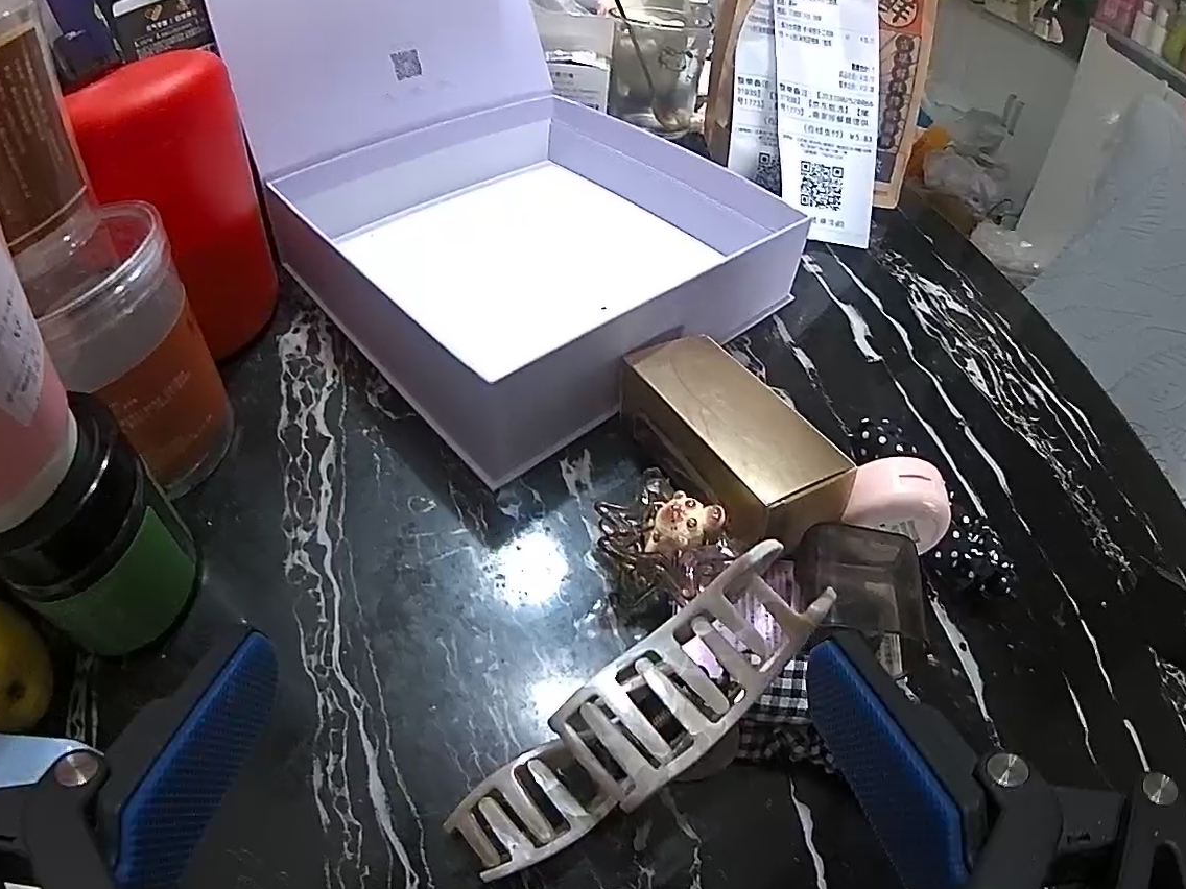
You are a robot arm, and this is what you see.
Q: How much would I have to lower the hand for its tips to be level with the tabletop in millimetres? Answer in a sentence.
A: The fingertips are 92 mm off the tabletop.
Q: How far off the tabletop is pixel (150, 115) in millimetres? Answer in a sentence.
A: Relative to the tabletop, the height of pixel (150, 115) is 141 mm.
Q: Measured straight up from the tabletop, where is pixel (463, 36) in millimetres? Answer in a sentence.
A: Relative to the tabletop, the height of pixel (463, 36) is 109 mm.
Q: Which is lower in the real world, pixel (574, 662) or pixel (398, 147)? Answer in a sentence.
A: The one that's lower is pixel (574, 662).
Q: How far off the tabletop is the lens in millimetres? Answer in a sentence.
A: The lens's height over the tabletop is 215 mm.
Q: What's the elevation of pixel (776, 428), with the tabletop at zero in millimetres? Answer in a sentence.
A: Pixel (776, 428) is 46 mm above the tabletop.
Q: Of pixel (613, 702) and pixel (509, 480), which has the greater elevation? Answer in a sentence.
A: Of pixel (613, 702) and pixel (509, 480), pixel (613, 702) is higher.
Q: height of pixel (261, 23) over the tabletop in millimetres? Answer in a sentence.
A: Measured up from the tabletop, pixel (261, 23) is at 146 mm.
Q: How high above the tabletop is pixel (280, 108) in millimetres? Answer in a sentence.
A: Relative to the tabletop, the height of pixel (280, 108) is 95 mm.
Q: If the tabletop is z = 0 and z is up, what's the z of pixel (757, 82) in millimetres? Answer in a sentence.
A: Relative to the tabletop, the height of pixel (757, 82) is 95 mm.
